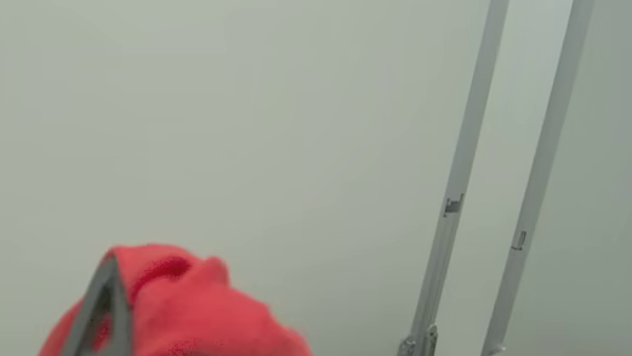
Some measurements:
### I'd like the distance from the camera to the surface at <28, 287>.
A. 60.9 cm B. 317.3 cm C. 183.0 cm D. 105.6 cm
A. 60.9 cm

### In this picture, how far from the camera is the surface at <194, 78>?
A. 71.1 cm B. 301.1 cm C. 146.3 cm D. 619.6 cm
A. 71.1 cm

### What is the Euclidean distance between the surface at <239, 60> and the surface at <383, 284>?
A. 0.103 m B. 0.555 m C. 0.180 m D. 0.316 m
B. 0.555 m

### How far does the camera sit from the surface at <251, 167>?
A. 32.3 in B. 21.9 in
A. 32.3 in

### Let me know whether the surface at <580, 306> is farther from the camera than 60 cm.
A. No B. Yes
B. Yes

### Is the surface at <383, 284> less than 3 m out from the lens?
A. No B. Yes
B. Yes

